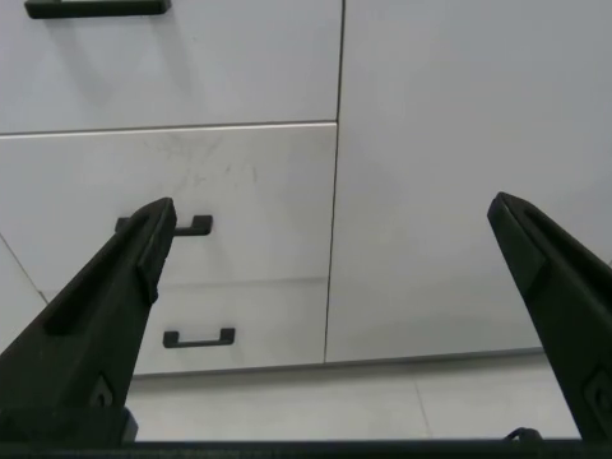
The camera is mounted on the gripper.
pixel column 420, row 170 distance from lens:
451mm
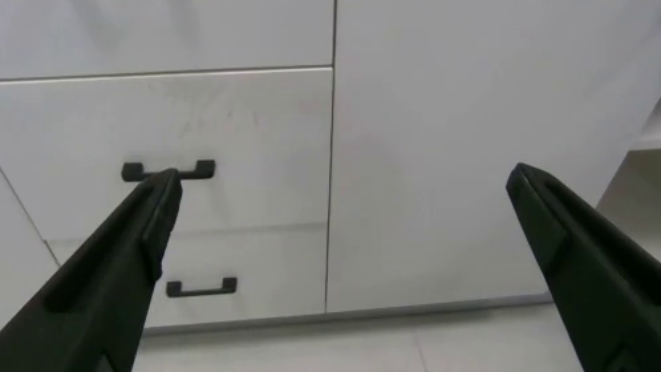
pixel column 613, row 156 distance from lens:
586mm
